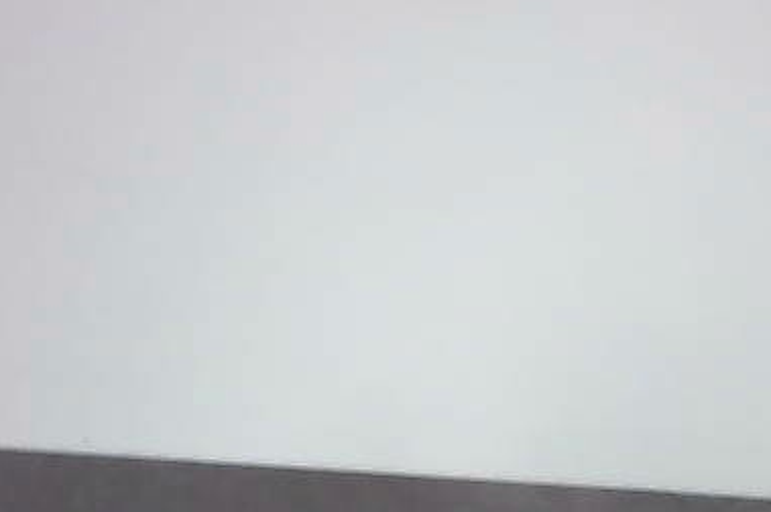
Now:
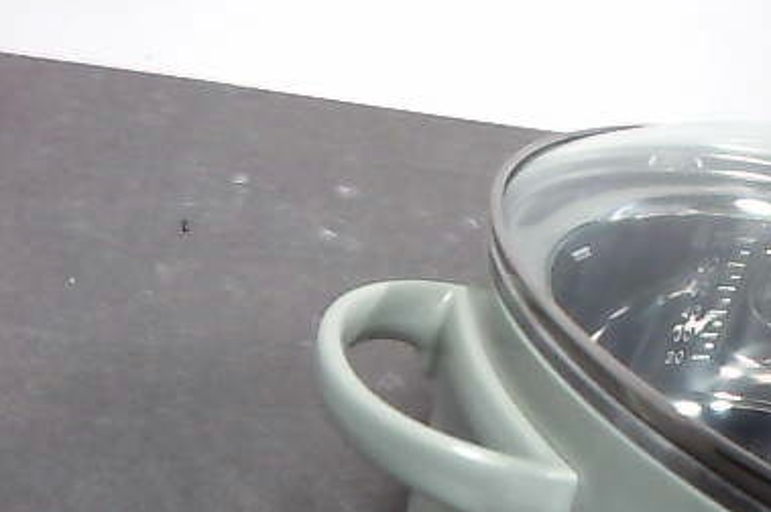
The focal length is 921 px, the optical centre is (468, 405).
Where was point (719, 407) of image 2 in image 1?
out of view
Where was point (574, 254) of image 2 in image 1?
out of view
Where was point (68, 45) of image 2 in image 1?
[10, 434]
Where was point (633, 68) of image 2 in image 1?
[530, 420]
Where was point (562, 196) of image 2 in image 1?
out of view
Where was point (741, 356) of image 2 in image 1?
out of view
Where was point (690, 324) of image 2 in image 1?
out of view
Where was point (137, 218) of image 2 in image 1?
out of view
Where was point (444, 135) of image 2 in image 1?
[361, 492]
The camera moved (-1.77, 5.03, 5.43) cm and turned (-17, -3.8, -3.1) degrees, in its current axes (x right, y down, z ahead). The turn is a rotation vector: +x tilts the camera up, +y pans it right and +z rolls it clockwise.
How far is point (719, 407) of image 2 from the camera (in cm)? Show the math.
Match in image 1: out of view, so can't triangulate
Depth by eye ≈ 30.9 cm
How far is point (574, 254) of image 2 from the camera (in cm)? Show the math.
Match in image 1: out of view, so can't triangulate
Depth by eye ≈ 24.4 cm
